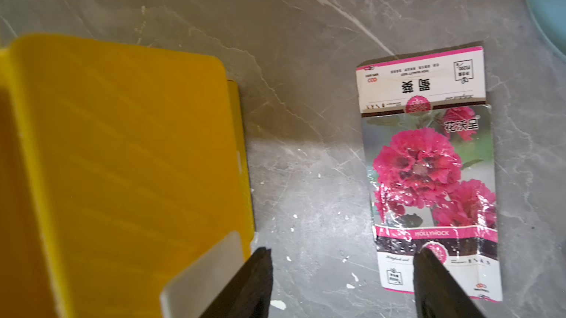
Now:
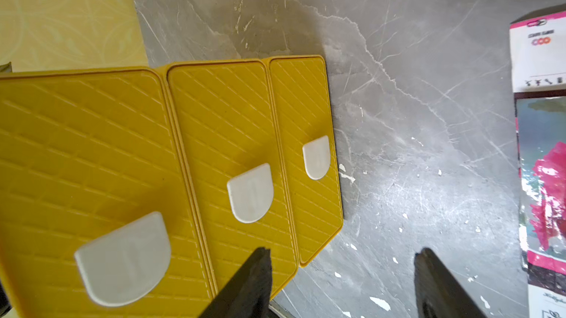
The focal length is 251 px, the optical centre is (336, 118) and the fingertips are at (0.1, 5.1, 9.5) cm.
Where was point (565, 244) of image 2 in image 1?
[393, 216]
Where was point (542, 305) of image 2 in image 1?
[386, 265]
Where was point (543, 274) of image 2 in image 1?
[384, 242]
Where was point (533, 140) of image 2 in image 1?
[372, 145]
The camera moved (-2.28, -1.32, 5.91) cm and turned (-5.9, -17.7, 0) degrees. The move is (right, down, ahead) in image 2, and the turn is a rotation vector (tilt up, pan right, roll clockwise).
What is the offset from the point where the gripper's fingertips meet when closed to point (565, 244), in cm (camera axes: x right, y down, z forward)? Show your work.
Match in image 1: (393, 216)
Lens distortion: small
With the camera's turn undone = (393, 216) rotated by (5.9, 17.7, 0) degrees = (480, 198)
Parallax in x = 480 - 565 = -85 px
Pixels from centre = 480 - 336 = 144 px
Depth = (focal length * move right - pixels from centre * move ahead) / parallax = (251 * (-2.28) - 144 * 5.91) / (-85) = (-572.28 - 851.04) / (-85) = -1423.32 / (-85) = 16.7 cm
Right of the camera ≈ 15.3 cm
Down from the camera ≈ 7.9 cm
From the fingertips = (right, down, depth) - fingertips = (15.3, 7.9, 16.7) - (0.1, 5.1, 9.5) = (15.2, 2.8, 7.2) cm
Between the fingers? no
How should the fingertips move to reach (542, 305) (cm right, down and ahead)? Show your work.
Match in image 1: (386, 265)
Lens distortion: small
With the camera's turn undone = (386, 265) rotated by (5.9, 17.7, 0) degrees = (469, 247)
Parallax in x = 469 - 542 = -73 px
Pixels from centre = 469 - 336 = 133 px
Depth = (focal length * move right - pixels from centre * move ahead) / parallax = (251 * (-2.28) - 133 * 5.91) / (-73) = (-572.28 - 786.03) / (-73) = -1358.31 / (-73) = 18.6 cm
Right of the camera ≈ 15.4 cm
Down from the camera ≈ 13.0 cm
From the fingertips = (right, down, depth) - fingertips = (15.4, 13.0, 18.6) - (0.1, 5.1, 9.5) = (15.3, 7.9, 9.1) cm
Between the fingers? no
